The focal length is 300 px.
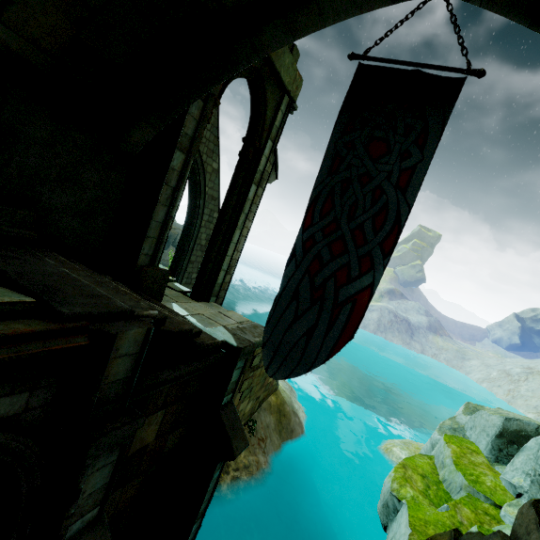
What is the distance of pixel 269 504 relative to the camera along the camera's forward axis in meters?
9.61

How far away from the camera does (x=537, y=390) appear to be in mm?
34439

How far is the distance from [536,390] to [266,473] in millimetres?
40287

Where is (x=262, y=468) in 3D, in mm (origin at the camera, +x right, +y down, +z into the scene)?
(-244, 7053, 10607)

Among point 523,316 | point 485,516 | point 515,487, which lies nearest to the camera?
point 485,516

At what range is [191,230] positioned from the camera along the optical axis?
1437 cm

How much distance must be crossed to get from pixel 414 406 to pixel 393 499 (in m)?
30.6

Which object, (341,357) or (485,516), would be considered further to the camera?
(341,357)

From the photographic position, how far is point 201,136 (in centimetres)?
717

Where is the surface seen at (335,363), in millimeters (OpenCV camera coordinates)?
(9101, 13018, 41353)

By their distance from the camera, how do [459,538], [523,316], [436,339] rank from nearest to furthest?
[459,538] < [436,339] < [523,316]

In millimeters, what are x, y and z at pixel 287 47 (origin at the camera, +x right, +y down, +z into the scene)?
(491, -6171, 8452)

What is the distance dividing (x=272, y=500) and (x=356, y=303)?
9.06 metres

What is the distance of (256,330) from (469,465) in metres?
8.14

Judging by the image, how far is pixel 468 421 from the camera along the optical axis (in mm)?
11968

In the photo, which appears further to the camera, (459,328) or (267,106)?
(459,328)

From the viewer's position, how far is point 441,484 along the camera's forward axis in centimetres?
927

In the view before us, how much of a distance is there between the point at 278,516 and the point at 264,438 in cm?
257

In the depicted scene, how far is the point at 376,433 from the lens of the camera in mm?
16701

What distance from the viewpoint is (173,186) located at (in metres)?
6.89

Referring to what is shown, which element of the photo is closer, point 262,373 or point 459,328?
point 262,373

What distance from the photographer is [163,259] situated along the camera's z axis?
3532cm

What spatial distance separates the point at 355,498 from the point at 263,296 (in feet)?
206
